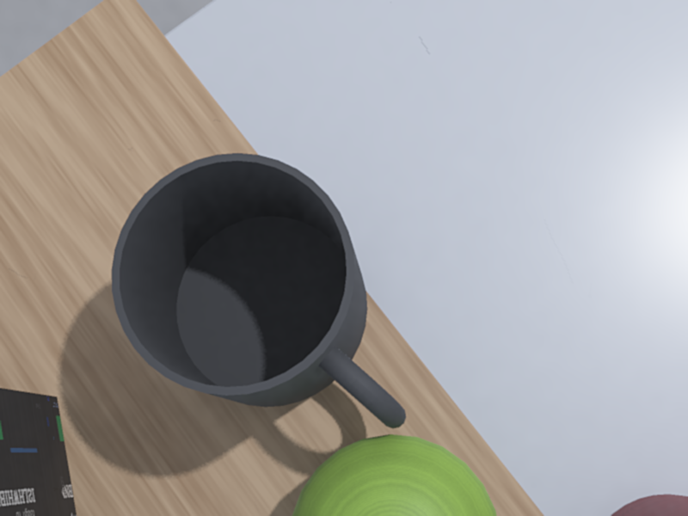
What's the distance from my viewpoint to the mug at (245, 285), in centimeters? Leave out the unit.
45.8
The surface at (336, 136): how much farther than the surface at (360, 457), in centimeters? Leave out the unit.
8.9
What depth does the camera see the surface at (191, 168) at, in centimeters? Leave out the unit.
37.6
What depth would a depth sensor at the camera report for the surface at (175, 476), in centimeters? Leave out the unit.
44.8
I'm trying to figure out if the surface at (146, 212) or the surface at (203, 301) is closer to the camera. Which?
surface at (146, 212)
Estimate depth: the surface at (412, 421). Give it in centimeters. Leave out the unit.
44.5
